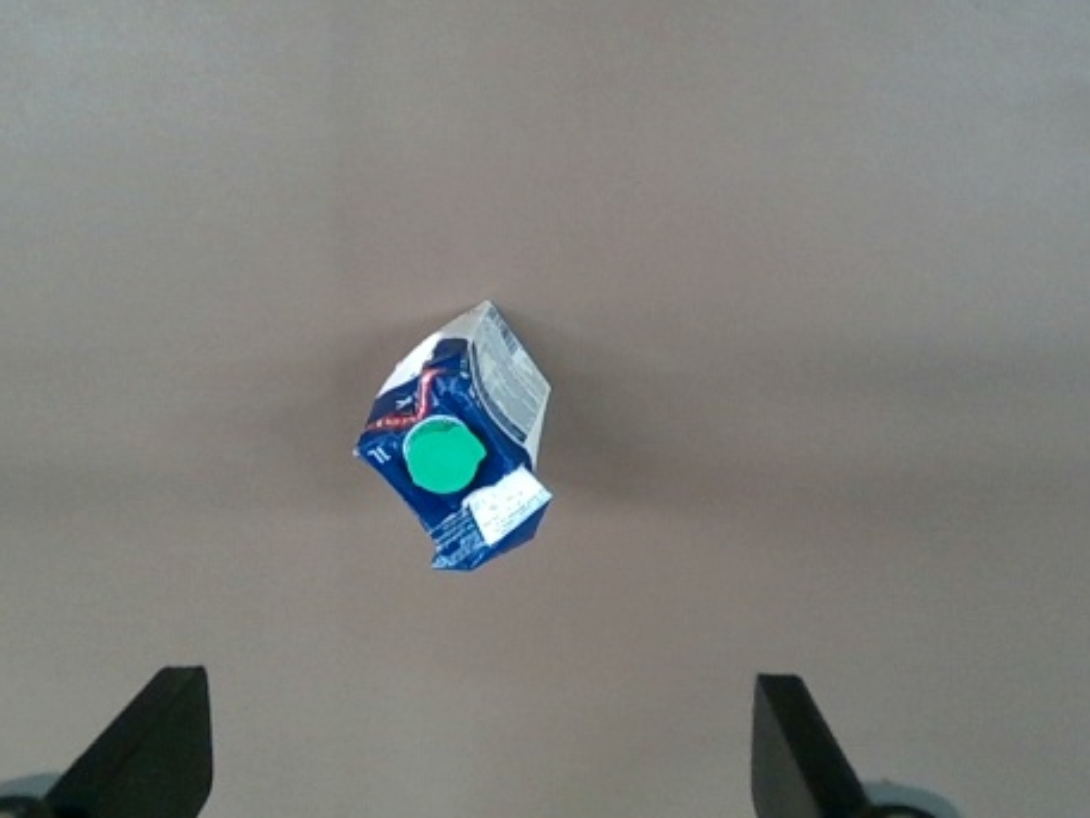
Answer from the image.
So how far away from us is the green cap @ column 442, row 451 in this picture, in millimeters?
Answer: 399 millimeters, roughly.
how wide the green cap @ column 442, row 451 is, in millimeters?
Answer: Looks like 33 millimeters.
